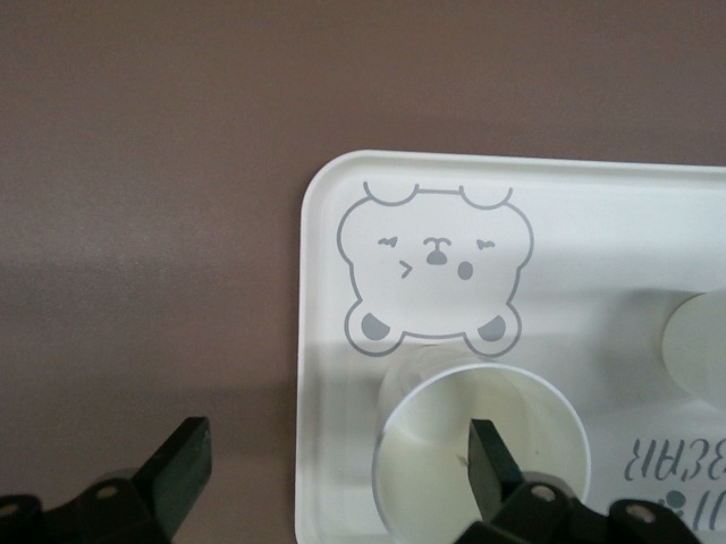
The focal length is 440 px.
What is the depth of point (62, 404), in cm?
22.4
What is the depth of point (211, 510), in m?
0.230
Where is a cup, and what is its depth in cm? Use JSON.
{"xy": [694, 333], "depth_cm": 21.6}
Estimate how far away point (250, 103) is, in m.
0.224
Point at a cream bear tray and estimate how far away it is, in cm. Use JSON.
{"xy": [550, 269], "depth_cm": 23.4}
